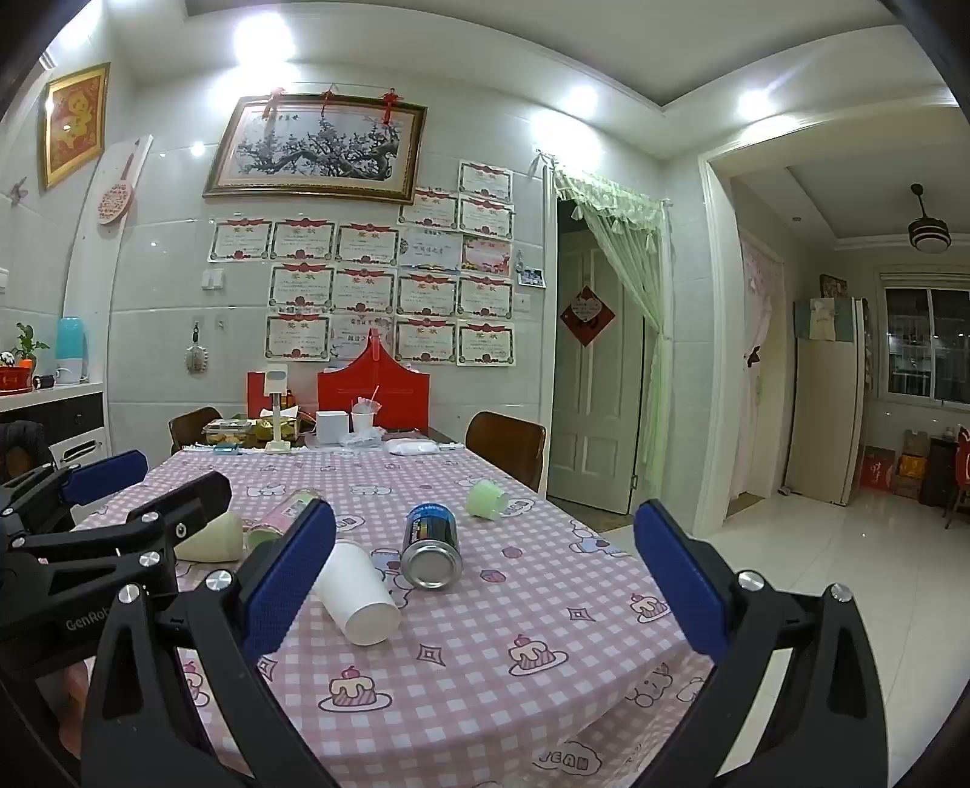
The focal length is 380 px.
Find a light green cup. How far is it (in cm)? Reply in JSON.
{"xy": [486, 499], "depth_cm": 55.6}
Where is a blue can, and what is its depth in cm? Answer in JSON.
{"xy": [429, 554], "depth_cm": 35.4}
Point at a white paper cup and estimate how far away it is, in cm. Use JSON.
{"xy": [348, 587], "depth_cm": 27.3}
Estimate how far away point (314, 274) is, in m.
1.36
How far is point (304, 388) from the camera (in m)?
1.39
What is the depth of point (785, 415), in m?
2.41
